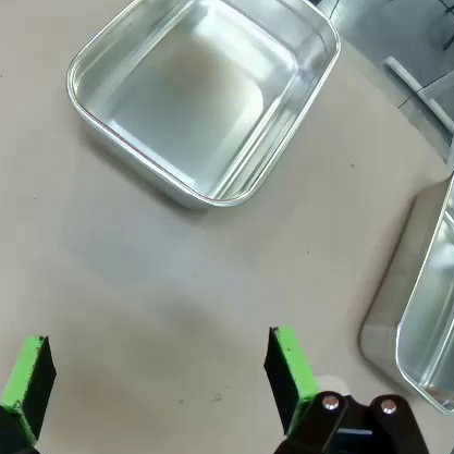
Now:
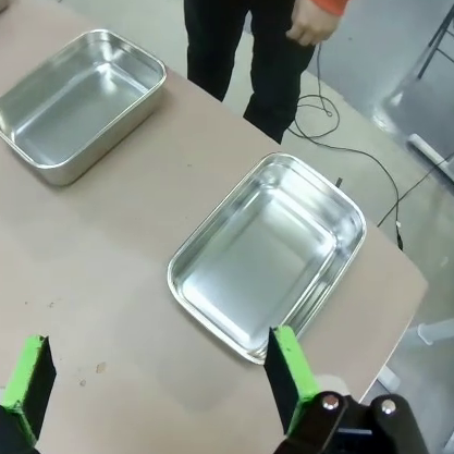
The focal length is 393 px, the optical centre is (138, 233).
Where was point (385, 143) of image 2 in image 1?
[364, 63]
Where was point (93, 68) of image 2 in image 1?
[194, 0]
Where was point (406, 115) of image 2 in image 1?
[379, 35]
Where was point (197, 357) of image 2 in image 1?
hidden
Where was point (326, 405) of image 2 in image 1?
on the gripper
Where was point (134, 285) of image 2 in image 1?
[318, 344]
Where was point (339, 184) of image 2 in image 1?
hidden
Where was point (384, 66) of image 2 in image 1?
out of view
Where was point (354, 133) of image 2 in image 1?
hidden
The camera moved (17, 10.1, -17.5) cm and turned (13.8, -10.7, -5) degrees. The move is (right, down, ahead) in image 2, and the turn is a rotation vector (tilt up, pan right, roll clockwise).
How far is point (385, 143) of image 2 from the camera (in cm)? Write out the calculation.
Same point in image 1: (364, 63)
Lens distortion: too large to triangulate
Depth ≈ 147.3 cm
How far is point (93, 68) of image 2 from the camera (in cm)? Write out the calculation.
Same point in image 1: (194, 0)
Lens distortion: too large to triangulate
Depth ≈ 47.2 cm
